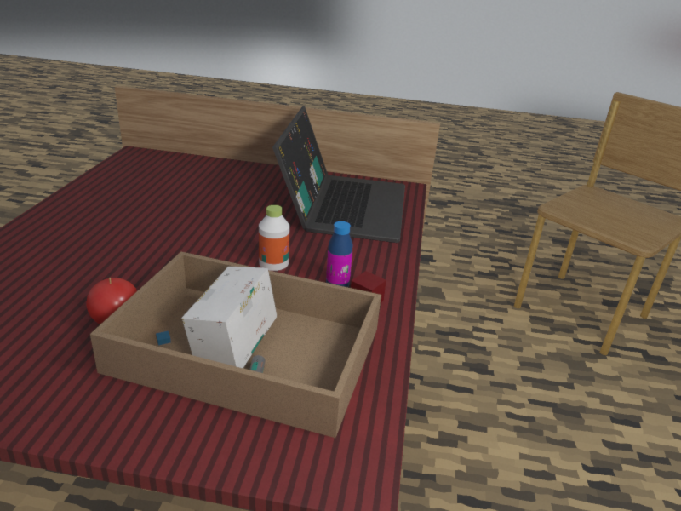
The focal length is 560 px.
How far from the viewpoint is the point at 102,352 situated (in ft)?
2.74

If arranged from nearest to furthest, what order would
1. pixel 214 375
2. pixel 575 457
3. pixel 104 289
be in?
pixel 214 375 → pixel 104 289 → pixel 575 457

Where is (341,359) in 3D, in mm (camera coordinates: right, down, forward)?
(2, 171, 921)

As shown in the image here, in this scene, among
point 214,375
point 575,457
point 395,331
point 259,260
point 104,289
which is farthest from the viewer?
point 575,457

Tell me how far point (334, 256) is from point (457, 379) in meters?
1.09

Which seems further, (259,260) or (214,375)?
(259,260)

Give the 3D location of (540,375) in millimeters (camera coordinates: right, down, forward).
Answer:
(718, 428, 2016)

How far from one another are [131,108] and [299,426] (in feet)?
3.95

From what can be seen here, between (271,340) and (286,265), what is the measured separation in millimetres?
243

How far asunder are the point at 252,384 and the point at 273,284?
0.26 meters

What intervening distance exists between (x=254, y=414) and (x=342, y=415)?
0.412ft

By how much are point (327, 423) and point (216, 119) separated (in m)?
1.09

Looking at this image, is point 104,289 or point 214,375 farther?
point 104,289

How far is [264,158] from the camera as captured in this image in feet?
5.38

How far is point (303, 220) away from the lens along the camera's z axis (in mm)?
1285

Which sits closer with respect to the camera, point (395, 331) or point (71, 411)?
point (71, 411)

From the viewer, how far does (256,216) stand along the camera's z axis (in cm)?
134.9

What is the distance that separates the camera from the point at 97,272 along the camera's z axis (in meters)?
1.10

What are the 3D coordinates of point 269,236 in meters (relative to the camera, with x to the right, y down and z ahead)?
(-0.140, -0.038, 1.107)

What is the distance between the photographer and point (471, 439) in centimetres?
173.8

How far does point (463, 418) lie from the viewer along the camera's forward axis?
1.81 m

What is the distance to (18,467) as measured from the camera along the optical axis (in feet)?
5.05

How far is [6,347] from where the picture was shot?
89.5 cm
